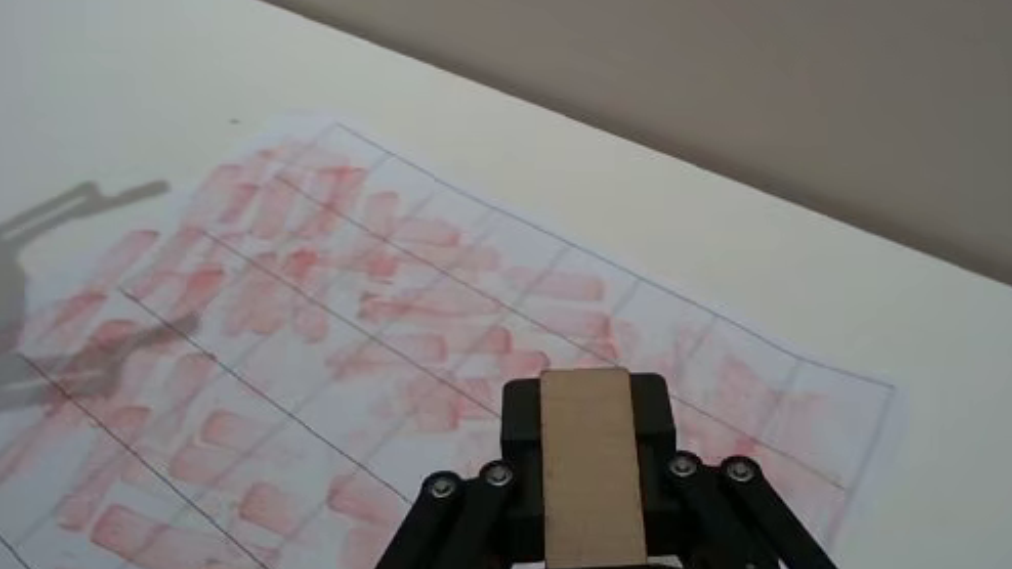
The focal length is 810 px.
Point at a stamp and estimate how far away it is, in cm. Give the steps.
Location: (584, 492)
Opposite edges: (543, 470), (637, 465)
Apparent size = √((637 − 543)² + (470 − 465)²) = 94 px
Real size ≈ 1.7 cm
Distance = focal length × real size / apparent size = 810 × 1.7 / 94 = 14.6 cm
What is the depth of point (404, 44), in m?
0.418
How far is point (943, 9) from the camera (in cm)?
25.7
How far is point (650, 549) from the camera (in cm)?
14.4
